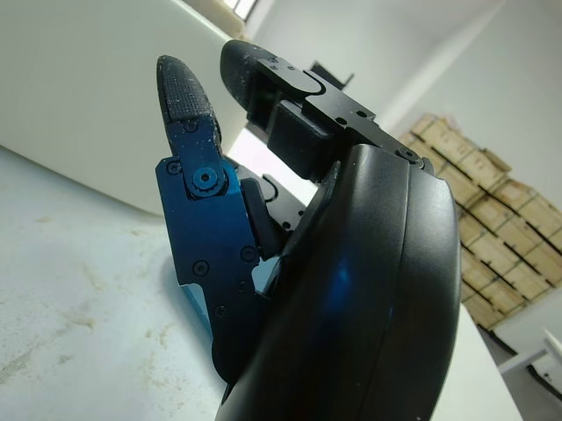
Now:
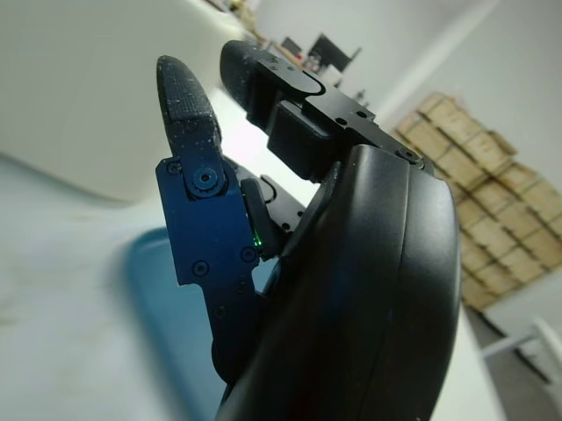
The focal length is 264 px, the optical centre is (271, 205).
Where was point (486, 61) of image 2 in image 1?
[473, 84]
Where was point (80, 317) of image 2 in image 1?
[139, 320]
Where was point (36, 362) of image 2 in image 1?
[106, 362]
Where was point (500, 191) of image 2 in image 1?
[497, 207]
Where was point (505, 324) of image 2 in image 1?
[515, 341]
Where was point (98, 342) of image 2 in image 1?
[157, 344]
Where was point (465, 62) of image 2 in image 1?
[454, 86]
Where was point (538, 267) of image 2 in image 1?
[542, 282]
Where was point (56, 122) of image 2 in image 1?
[115, 146]
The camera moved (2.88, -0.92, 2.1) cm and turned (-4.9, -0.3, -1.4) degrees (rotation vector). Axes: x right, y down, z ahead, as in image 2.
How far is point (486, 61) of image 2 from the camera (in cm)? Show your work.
Same point in image 1: (473, 84)
Lens distortion: small
Corrected for the turn = (473, 84) rotated by (4.9, 0.3, 1.4) degrees = (487, 60)
Shift in x = 487 - 486 = 1 px, too small to triangulate
Depth ≈ 252.0 cm
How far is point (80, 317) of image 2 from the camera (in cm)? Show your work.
Same point in image 1: (139, 320)
Lens distortion: small
Corrected for the turn = (139, 320) rotated by (4.9, 0.3, 1.4) degrees = (142, 291)
Shift in x = 142 - 80 = 62 px
Pixels from centre = 142 - 271 = -129 px
Depth = (focal length · move right - pixels from centre · move ahead) / shift = (264 · 2.88 - (-129) · 2.1) / 62 = (760.32 - (-270.9)) / 62 = 1031.22 / 62 = 16.6 cm
